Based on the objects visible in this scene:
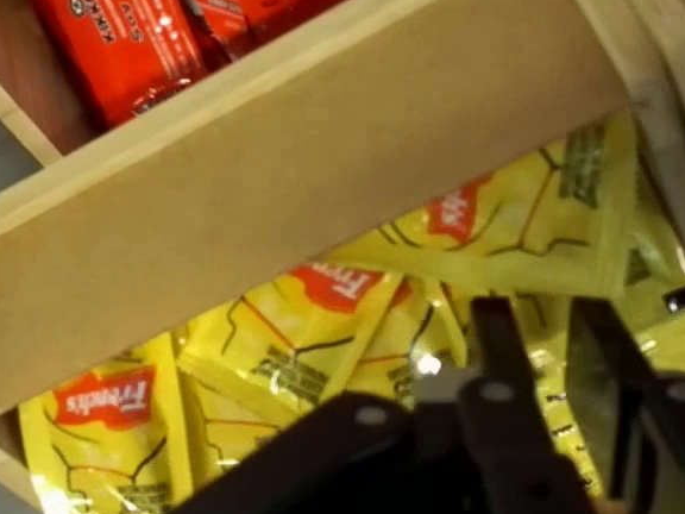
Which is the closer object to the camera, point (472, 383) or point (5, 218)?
point (472, 383)

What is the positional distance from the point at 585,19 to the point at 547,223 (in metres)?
0.039

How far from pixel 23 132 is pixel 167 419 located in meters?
0.130

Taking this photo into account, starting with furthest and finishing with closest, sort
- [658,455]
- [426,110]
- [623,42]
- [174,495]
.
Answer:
1. [174,495]
2. [426,110]
3. [623,42]
4. [658,455]

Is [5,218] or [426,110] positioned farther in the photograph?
[5,218]

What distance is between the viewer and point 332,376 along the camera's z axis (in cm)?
18.5

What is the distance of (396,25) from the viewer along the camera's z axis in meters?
0.181

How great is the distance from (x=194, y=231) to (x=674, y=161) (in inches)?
3.88

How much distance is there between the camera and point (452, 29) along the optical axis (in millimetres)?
177

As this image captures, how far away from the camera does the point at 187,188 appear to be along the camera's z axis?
0.192 metres

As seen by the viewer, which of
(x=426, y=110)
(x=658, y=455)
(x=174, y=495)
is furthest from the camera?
(x=174, y=495)

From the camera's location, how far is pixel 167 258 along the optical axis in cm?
18.9

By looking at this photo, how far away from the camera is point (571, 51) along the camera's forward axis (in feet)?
0.540

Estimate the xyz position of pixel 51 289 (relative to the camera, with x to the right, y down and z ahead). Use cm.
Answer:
(-6.5, 0.7, 20.0)

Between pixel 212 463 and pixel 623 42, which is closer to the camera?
pixel 623 42

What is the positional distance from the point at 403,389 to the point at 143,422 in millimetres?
62

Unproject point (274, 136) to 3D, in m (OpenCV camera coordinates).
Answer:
(-0.014, -0.026, 0.187)

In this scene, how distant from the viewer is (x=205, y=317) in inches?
7.55

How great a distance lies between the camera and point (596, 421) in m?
0.158

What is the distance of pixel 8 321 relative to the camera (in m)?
0.202

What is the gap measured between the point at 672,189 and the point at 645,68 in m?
0.027

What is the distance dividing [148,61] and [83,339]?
12.4 cm

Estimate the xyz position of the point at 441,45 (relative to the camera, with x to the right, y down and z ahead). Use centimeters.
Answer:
(2.0, -4.3, 17.7)
